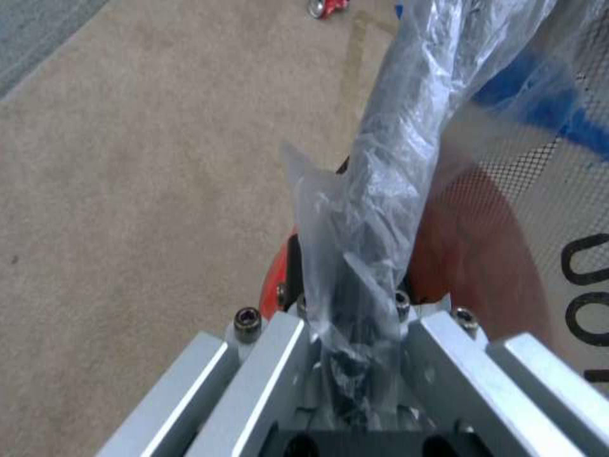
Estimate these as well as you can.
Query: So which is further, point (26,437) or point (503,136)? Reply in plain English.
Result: That's point (26,437).
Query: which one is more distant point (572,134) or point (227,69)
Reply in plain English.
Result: The more distant is point (227,69).
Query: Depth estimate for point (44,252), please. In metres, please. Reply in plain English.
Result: 0.403 meters or so.
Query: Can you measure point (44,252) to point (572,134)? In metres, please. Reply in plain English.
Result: They're about 0.544 meters apart.
